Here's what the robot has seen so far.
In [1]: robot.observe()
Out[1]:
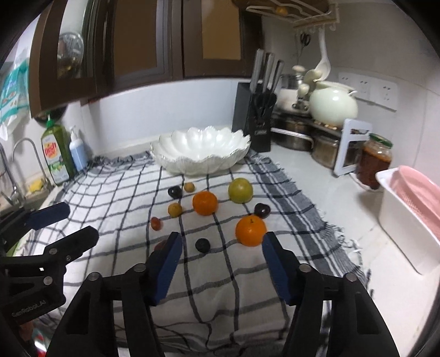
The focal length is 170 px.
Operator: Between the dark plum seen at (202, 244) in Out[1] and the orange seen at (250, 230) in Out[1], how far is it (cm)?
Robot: roughly 7cm
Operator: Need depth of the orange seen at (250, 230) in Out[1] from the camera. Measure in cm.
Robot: I'd estimate 23cm.
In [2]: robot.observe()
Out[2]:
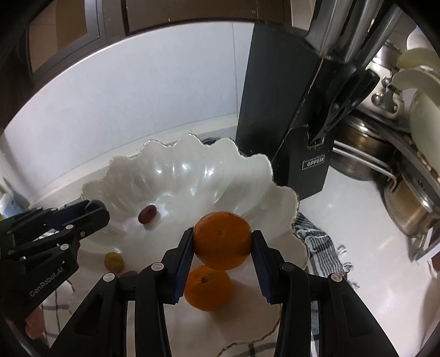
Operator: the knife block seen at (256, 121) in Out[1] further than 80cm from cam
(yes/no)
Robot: No
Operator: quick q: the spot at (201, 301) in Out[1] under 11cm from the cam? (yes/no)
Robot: No
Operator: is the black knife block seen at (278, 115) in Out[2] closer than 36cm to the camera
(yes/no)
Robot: Yes
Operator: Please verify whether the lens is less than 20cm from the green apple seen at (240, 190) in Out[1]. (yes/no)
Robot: No
